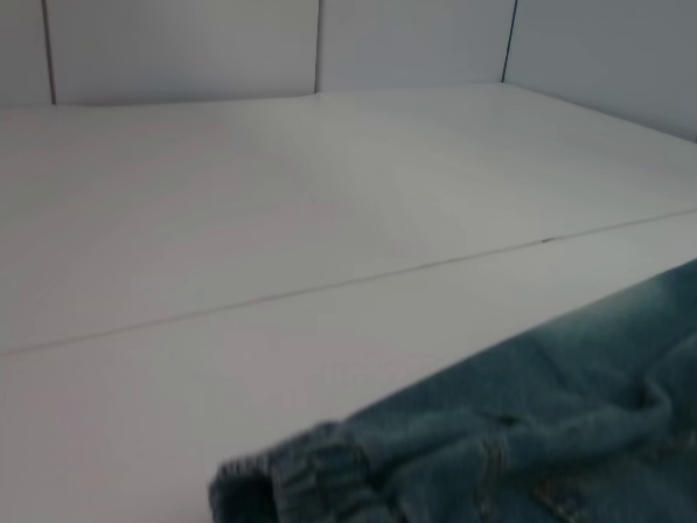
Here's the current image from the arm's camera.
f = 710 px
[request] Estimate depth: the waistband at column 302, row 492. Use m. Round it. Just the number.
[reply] 0.31
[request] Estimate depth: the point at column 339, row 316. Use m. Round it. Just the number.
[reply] 0.51
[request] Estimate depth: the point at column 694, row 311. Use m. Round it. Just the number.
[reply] 0.54
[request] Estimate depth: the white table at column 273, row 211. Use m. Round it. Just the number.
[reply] 0.68
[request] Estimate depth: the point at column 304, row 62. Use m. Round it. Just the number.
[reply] 1.10
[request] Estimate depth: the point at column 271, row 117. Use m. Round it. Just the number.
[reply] 1.00
